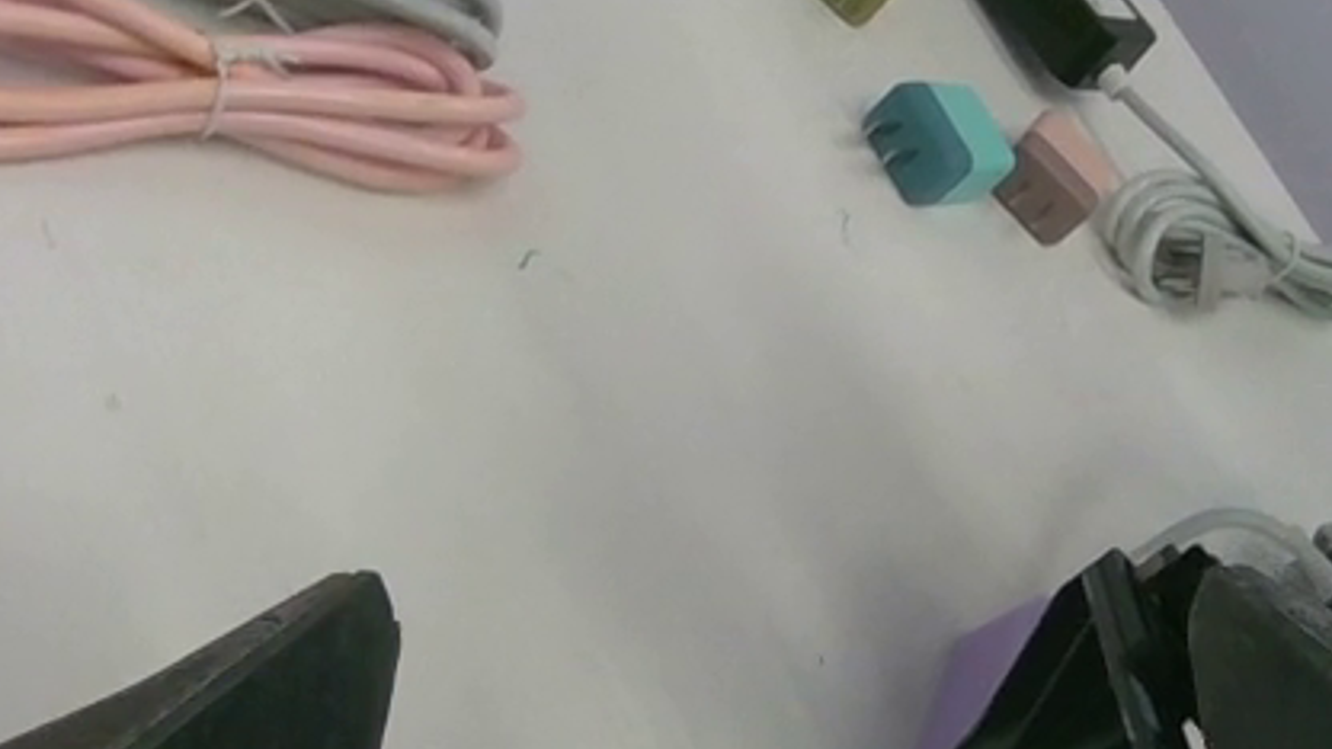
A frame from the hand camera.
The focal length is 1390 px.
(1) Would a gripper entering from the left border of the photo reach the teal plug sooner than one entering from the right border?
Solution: no
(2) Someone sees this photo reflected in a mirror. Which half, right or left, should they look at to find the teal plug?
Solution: left
